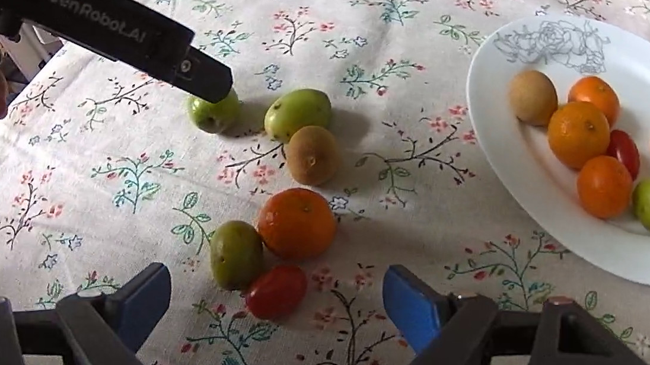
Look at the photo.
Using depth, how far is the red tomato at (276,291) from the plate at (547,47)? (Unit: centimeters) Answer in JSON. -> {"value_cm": 23.4}
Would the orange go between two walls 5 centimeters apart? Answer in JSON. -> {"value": true}
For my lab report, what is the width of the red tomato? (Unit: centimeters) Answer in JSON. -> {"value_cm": 2.8}
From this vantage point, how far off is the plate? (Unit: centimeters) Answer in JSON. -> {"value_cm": 24.6}
